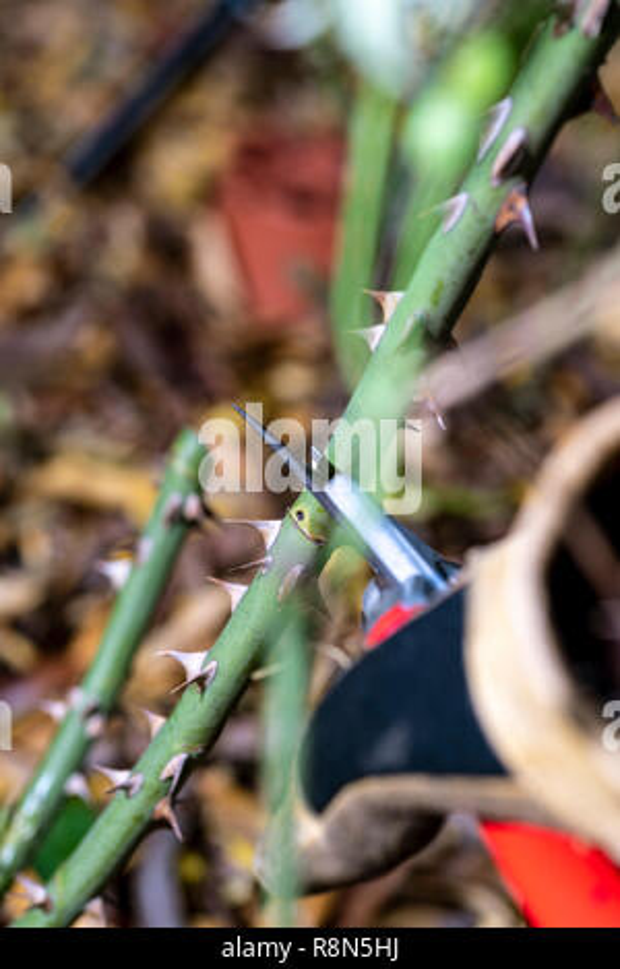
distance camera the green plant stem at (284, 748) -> 36.7 centimeters
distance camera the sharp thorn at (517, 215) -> 33.8 centimeters
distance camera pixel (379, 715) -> 33.1 centimeters
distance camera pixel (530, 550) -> 29.1 centimeters
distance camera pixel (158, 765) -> 38.0 centimeters
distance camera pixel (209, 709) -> 36.9 centimeters
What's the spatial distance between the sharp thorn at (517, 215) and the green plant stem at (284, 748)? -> 11.8 centimeters
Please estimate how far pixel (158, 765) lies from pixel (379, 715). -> 6.8 centimeters
